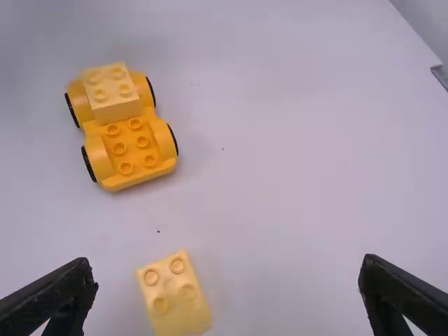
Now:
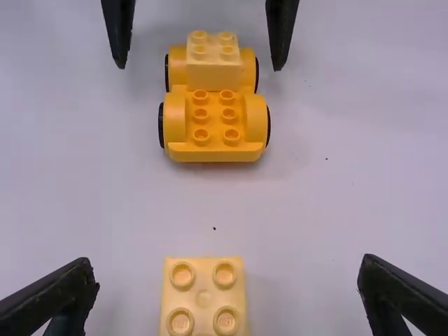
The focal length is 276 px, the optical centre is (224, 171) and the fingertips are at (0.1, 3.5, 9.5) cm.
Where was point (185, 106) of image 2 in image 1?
[104, 145]
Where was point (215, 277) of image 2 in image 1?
[172, 268]
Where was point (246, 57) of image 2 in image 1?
[139, 82]
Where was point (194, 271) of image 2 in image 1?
[157, 270]
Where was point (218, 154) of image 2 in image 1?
[144, 177]
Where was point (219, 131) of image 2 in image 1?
[139, 160]
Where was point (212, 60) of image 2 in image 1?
[113, 99]
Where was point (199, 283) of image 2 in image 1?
[162, 276]
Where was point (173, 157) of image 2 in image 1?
[108, 189]
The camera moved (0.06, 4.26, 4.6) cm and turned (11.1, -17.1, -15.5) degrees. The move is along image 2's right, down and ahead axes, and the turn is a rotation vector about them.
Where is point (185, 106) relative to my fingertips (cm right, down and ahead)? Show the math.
In image 1: (104, 145)
Lens distortion: small
Corrected for the turn = (104, 145) rotated by (-11.1, 17.1, 15.5) degrees = (196, 180)
Shift in y = 180 - 106 = 74 px
Pixels from centre = 180 - 171 = 9 px
Depth = (focal length * move down - pixels from centre * move ahead) / shift = (276 * 4.26 - 9 * 4.6) / 74 = (1175.76 - 41.4) / 74 = 1134.36 / 74 = 15.3 cm
Right of the camera = (x - centre x) * depth / focal length = (185 - 224) * 15.3 / 276 = -2.2 cm
Down from the camera = (y - centre y) * depth / focal length = (106 - 171) * 15.3 / 276 = -3.6 cm
From the fingertips = (right, down, depth) - fingertips = (-2.2, -3.6, 15.3) - (0.1, 3.5, 9.5) = (-2.3, -7.1, 5.8) cm
Is that point where the fingertips would close? no
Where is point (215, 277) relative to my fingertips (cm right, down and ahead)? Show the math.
In image 1: (172, 268)
Lens distortion: small
Corrected for the turn = (172, 268) rotated by (-11.1, 17.1, 15.5) degrees = (220, 322)
Shift in y = 322 - 277 = 45 px
Pixels from centre = 322 - 171 = 151 px
Depth = (focal length * move down - pixels from centre * move ahead) / shift = (276 * 4.26 - 151 * 4.6) / 45 = (1175.76 - 694.6) / 45 = 481.16 / 45 = 10.7 cm
Right of the camera = (x - centre x) * depth / focal length = (215 - 224) * 10.7 / 276 = -0.3 cm
Down from the camera = (y - centre y) * depth / focal length = (277 - 171) * 10.7 / 276 = 4.1 cm
From the fingertips = (right, down, depth) - fingertips = (-0.3, 4.1, 10.7) - (0.1, 3.5, 9.5) = (-0.4, 0.6, 1.2) cm
Is that point where the fingertips would close? maybe
